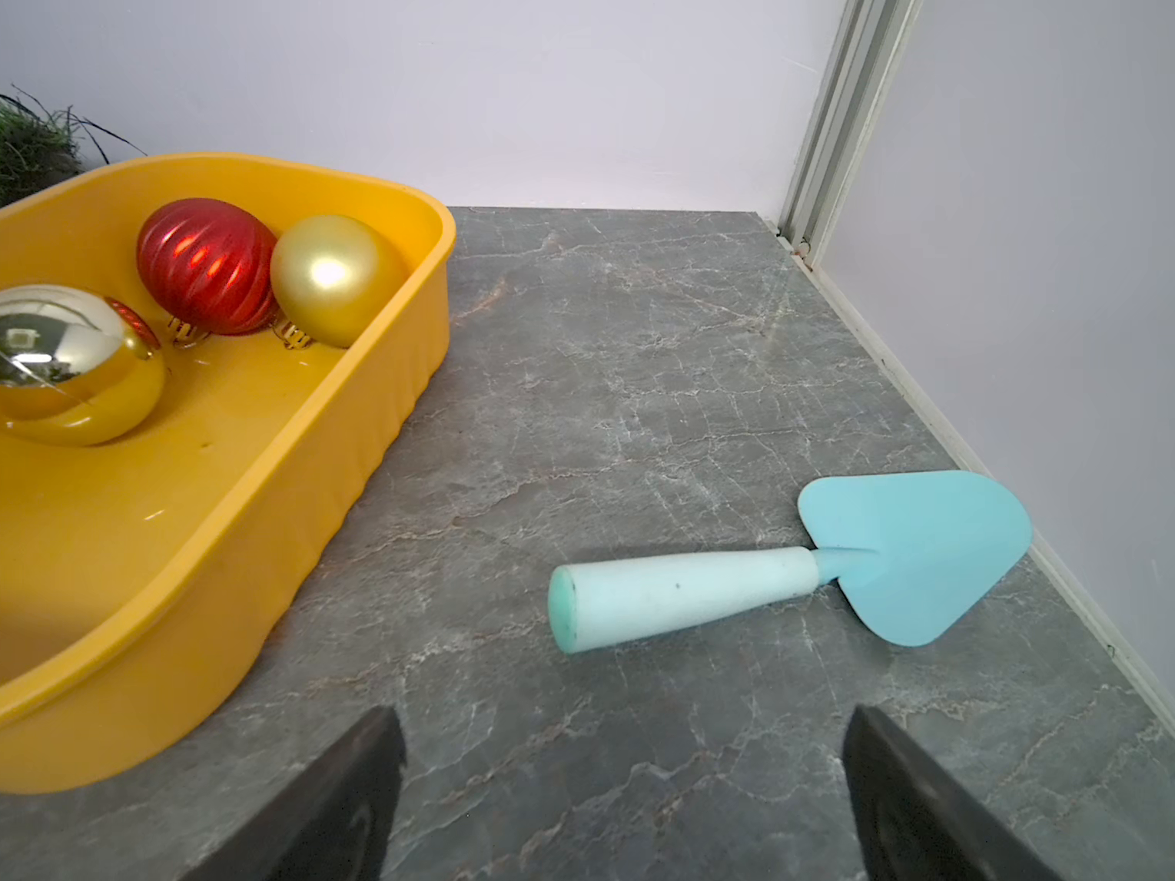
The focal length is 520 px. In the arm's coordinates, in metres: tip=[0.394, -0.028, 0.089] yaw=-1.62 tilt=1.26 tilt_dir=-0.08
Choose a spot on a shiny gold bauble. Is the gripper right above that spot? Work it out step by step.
Shiny gold bauble: at (59, 375)
Going straight down, the gripper lands at: (600, 839)
Gap right in the image ≈ -0.201 m
Gap up in the image ≈ 0.114 m
Image right, in the arm's axes = (cos(yaw), sin(yaw)) = (cos(-1.62), sin(-1.62)) = (-0.049, -0.999)
Image up, in the arm's axes = (-sin(yaw), cos(yaw)) = (0.999, -0.049)
Move = gap right * image right + gap up * image up = -0.201 * (-0.049, -0.999) + 0.114 * (0.999, -0.049) = (0.124, 0.195) m
Target = tip + move = (0.394, -0.028) + (0.124, 0.195) = (0.518, 0.167) m
Distance to move = sqrt(0.124^2 + 0.195^2) = 0.231 m
Lined up (within 0.02 m)? 0.231 >= 0.02, so no
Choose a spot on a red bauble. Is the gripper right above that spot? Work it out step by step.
Red bauble: at (203, 254)
Going straight down, the gripper lands at: (600, 839)
Gap right in the image ≈ -0.192 m
Gap up in the image ≈ 0.192 m
Image right, in the arm's axes = (cos(yaw), sin(yaw)) = (cos(-1.62), sin(-1.62)) = (-0.049, -0.999)
Image up, in the arm's axes = (-sin(yaw), cos(yaw)) = (0.999, -0.049)
Move = gap right * image right + gap up * image up = -0.192 * (-0.049, -0.999) + 0.192 * (0.999, -0.049) = (0.201, 0.182) m
Target = tip + move = (0.394, -0.028) + (0.201, 0.182) = (0.595, 0.154) m
Distance to move = sqrt(0.201^2 + 0.182^2) = 0.271 m
Lined up (within 0.02 m)? 0.271 >= 0.02, so no
